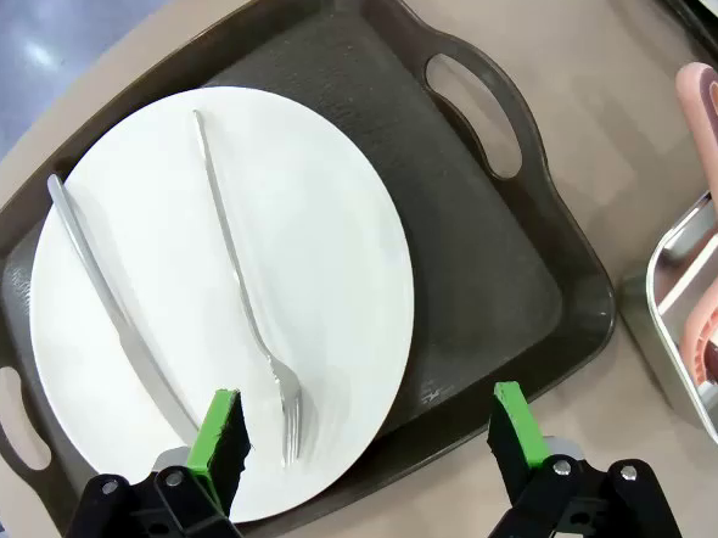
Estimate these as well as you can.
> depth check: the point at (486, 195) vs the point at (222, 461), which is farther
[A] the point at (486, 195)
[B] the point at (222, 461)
[A]
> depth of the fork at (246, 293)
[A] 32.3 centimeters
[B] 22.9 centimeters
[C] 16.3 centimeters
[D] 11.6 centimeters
[B]
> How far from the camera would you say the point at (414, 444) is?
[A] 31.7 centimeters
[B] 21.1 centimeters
[B]
